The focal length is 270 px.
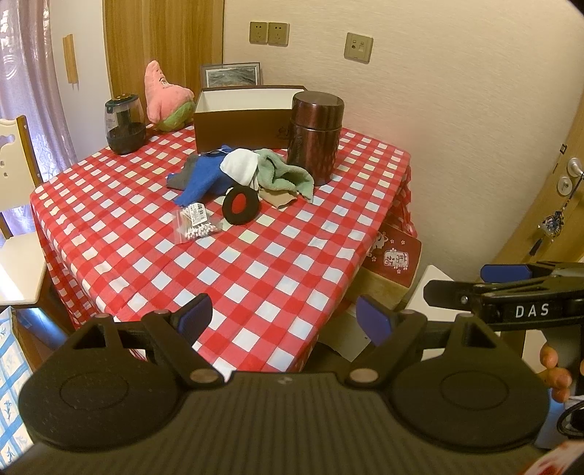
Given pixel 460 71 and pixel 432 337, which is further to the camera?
pixel 460 71

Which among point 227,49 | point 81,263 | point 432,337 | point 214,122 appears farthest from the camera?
point 227,49

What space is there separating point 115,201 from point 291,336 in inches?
18.53

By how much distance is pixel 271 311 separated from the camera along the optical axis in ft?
1.229

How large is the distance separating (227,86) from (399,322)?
880 mm

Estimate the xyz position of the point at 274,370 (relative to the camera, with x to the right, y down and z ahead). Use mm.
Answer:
(-12, 174, 310)

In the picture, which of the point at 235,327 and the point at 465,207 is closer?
the point at 235,327

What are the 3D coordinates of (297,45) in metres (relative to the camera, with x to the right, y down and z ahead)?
(0.045, -0.627, 0.769)

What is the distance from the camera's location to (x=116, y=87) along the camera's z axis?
24.72 inches

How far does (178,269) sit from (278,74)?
79.3cm

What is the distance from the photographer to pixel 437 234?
2.912 feet

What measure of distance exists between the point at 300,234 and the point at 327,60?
626mm

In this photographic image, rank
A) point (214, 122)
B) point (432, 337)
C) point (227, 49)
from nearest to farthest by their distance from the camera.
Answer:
point (432, 337) → point (214, 122) → point (227, 49)

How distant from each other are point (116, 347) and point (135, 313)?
1.096 feet

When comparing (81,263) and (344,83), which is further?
(344,83)

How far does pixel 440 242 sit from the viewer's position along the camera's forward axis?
2.942 feet

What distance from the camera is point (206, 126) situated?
0.629 m

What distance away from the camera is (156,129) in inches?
30.41

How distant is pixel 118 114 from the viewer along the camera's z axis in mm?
599

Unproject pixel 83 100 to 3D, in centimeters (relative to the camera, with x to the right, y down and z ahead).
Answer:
(-79.4, -51.7, 77.2)

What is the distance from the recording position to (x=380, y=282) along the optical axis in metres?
0.745

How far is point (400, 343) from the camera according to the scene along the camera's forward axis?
2.89 inches

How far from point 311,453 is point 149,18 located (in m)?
0.976
